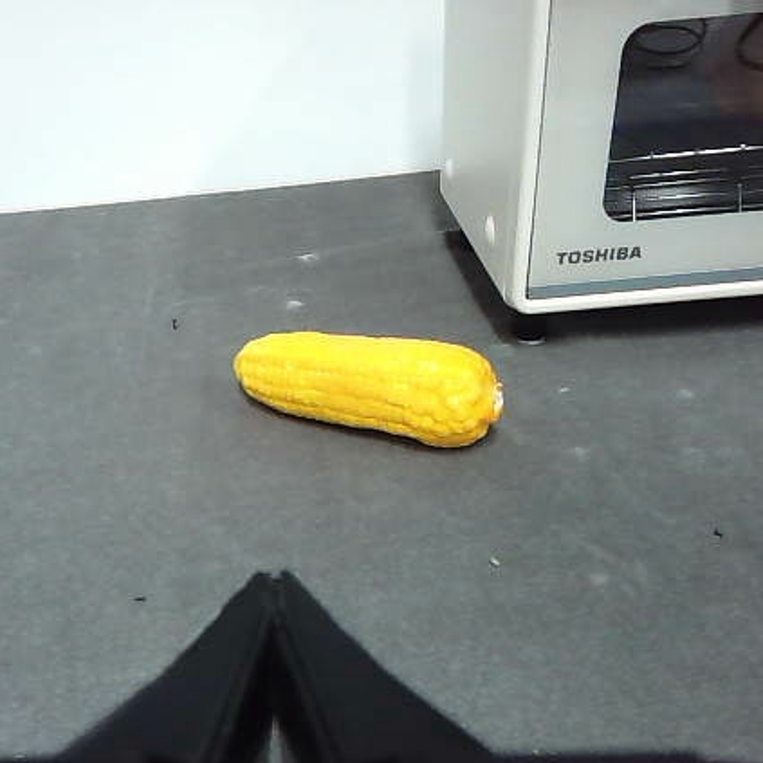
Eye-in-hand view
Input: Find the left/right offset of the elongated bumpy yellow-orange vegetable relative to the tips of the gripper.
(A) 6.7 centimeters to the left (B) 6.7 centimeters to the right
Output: B
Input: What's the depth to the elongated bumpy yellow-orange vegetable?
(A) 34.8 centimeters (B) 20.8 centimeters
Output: A
